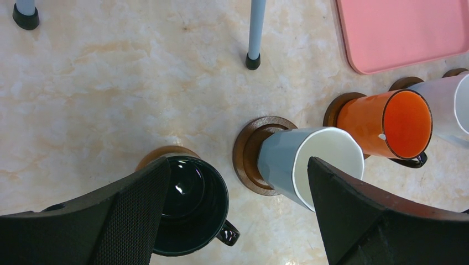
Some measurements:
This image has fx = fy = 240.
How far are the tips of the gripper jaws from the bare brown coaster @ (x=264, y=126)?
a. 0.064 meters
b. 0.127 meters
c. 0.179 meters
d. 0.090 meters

c

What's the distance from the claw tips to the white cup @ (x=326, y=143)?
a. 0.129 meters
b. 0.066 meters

a

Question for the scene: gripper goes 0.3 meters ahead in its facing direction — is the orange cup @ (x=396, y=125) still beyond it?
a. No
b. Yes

a

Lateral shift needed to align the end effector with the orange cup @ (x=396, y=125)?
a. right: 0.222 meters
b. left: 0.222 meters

a

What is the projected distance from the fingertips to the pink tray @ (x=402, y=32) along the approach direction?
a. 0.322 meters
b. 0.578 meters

a

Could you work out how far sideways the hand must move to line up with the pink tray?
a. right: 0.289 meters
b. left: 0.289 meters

a

